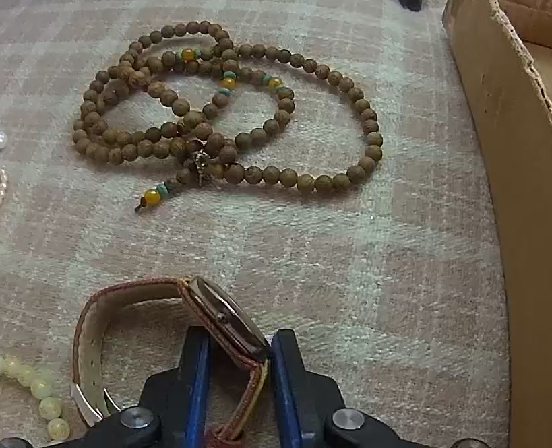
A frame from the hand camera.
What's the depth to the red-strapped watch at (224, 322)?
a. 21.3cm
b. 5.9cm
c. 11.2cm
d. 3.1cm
c.
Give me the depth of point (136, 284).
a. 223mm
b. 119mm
b.
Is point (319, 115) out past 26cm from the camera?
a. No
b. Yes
a.
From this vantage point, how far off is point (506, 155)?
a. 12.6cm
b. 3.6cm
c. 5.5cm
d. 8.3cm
a.
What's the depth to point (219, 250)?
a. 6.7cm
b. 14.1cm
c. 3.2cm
b.
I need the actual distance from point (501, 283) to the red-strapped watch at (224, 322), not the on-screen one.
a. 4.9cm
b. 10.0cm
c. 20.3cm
b.
